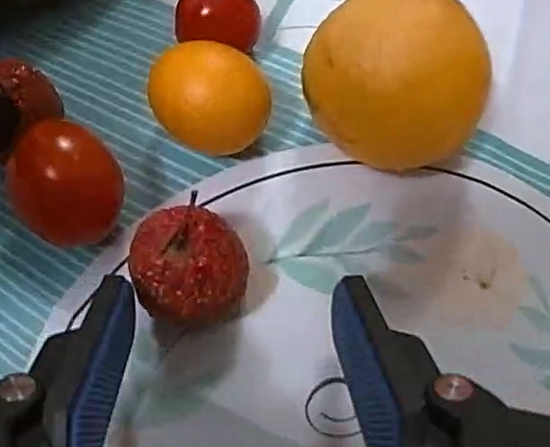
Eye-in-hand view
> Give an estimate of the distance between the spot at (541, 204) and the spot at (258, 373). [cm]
~10.1 centimetres.
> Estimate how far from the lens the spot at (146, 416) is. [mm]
~129 millimetres.
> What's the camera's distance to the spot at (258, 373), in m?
~0.134 metres.
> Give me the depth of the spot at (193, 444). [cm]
~12.7 centimetres.
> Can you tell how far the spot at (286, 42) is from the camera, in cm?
~16.8 centimetres.
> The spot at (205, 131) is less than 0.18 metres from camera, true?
Yep.
